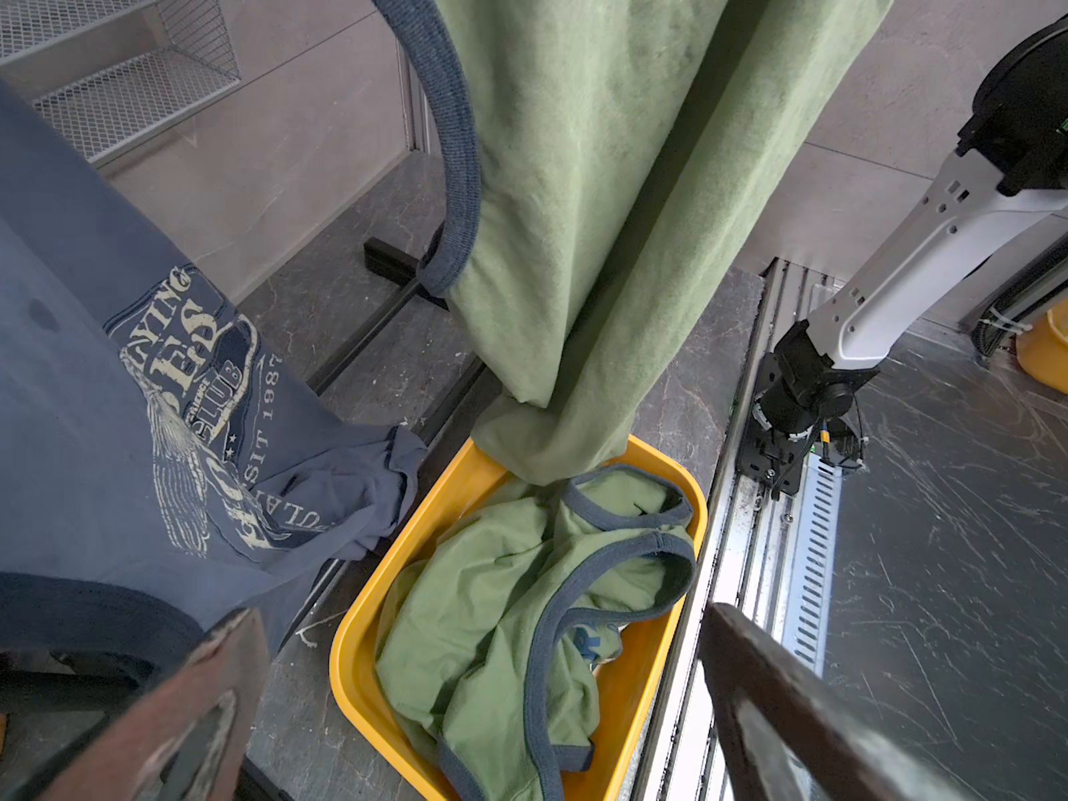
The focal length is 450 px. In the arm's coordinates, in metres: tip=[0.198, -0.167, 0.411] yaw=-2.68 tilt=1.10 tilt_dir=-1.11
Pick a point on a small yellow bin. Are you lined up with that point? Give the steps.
Small yellow bin: at (474, 474)
Where the gripper would land if it went straight down: (479, 708)
Offset right in the picture ~ -0.005 m
Offset up in the picture ~ 0.212 m
Picture right, in the arm's axes = (cos(yaw), sin(yaw)) = (cos(-2.68), sin(-2.68)) = (-0.895, -0.445)
Picture up, in the arm's axes = (-sin(yaw), cos(yaw)) = (0.445, -0.895)
Move = offset right * picture right + offset up * picture up = -0.005 * (-0.895, -0.445) + 0.212 * (0.445, -0.895) = (0.099, -0.188) m
New position = tip + move = (0.198, -0.167) + (0.099, -0.188) = (0.297, -0.355) m
Distance to move = sqrt(0.099**2 + (-0.188)**2) = 0.212 m
Lined up (within 0.02 m)? 0.212 >= 0.02, so no
